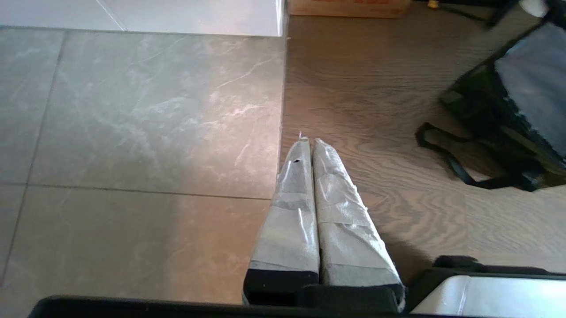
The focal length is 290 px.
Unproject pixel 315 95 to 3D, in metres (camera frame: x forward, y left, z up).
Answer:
(0.736, -0.082, 0.173)

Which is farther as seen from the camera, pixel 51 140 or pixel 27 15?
pixel 51 140

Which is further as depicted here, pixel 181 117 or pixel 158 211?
pixel 181 117

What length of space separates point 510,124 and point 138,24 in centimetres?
80.6

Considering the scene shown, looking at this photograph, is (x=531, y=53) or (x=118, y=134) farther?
(x=118, y=134)

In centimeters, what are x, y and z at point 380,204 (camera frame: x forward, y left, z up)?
(67.4, -22.8, -9.7)

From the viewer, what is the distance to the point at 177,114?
72.7cm

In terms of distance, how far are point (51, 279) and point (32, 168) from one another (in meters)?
0.278

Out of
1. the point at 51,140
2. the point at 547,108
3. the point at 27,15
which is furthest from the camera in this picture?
the point at 51,140

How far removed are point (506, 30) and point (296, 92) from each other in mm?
581

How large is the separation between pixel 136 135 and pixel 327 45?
543 mm

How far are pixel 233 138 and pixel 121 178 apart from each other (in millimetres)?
286

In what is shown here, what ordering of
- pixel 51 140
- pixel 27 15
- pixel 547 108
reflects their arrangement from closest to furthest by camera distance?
pixel 547 108
pixel 27 15
pixel 51 140

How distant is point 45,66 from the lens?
0.767m

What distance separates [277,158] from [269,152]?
0.026 m

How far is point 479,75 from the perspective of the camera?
0.581m

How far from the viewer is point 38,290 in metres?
0.653

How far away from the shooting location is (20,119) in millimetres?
739

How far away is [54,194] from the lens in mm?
695

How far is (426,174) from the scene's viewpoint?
686 mm

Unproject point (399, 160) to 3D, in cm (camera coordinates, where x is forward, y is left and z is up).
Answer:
(69.4, -28.0, 0.6)

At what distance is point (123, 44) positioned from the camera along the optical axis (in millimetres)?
777

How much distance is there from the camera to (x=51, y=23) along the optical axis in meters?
0.655
